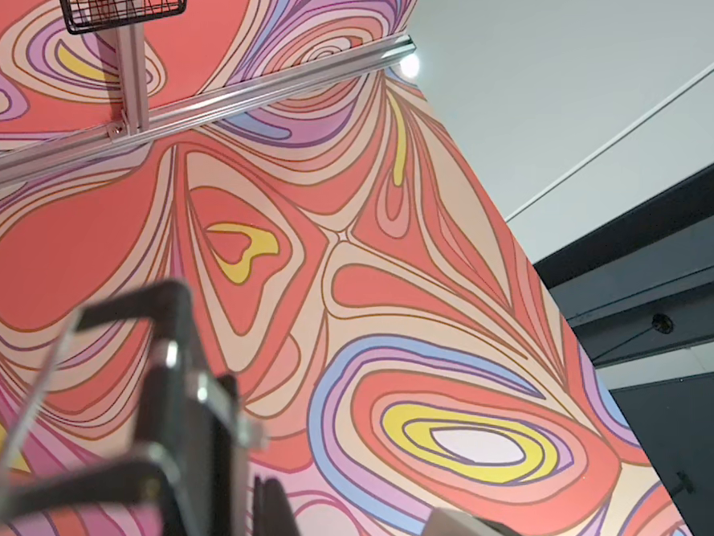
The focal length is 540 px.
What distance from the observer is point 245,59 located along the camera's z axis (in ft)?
2.55

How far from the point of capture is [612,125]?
6.630ft

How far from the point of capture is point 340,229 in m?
0.82

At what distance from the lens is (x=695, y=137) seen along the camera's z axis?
1.90 metres

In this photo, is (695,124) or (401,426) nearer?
(401,426)

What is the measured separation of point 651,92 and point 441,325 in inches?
56.44

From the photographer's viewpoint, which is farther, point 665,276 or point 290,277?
point 665,276

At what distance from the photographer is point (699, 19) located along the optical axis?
1.68 metres

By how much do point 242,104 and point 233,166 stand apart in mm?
104

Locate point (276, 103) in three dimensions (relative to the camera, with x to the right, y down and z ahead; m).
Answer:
(-0.133, -0.254, 0.858)

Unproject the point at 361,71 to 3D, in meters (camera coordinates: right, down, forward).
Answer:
(0.002, -0.318, 0.927)

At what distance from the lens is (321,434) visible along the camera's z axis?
721 millimetres

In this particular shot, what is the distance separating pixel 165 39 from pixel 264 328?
386 millimetres

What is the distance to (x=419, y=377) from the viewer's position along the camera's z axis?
78.7 cm

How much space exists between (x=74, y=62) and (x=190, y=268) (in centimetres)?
30.0

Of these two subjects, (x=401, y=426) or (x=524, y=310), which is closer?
(x=401, y=426)

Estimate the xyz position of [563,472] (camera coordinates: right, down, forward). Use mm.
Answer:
(250, 240, 811)

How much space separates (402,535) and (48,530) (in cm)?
41.9

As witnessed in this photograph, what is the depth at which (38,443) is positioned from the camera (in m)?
0.60

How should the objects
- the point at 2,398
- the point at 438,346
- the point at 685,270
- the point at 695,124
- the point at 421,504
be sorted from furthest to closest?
the point at 685,270
the point at 695,124
the point at 438,346
the point at 421,504
the point at 2,398

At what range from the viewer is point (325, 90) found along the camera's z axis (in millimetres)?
897

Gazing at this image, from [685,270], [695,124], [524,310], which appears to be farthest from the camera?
[685,270]

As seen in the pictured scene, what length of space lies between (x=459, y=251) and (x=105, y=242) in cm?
52.1
